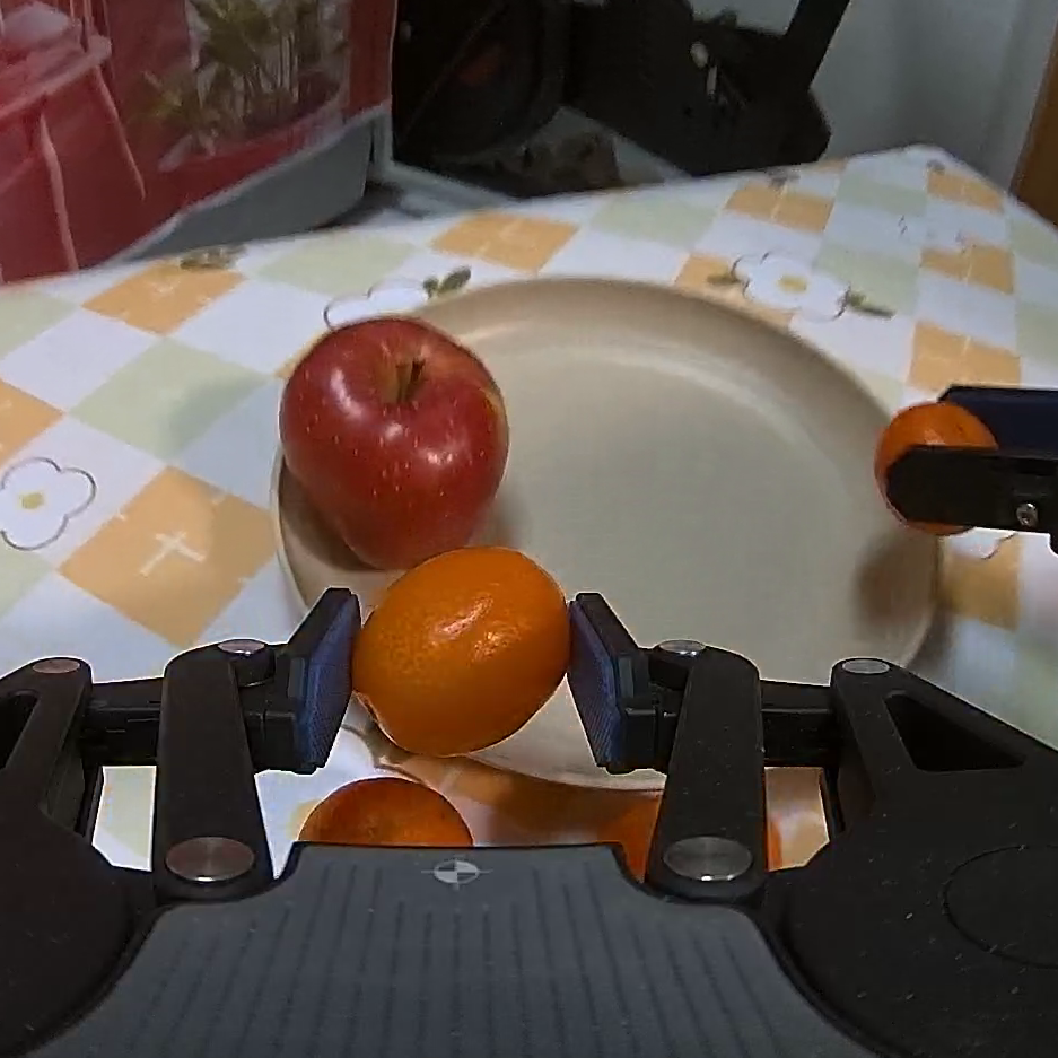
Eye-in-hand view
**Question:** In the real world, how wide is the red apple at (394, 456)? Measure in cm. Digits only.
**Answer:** 6.4

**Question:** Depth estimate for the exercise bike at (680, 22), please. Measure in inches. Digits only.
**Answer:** 37.2

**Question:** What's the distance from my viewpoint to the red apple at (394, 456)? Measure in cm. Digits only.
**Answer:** 20.6

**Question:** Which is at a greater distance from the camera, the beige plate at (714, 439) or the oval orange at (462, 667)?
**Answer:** beige plate

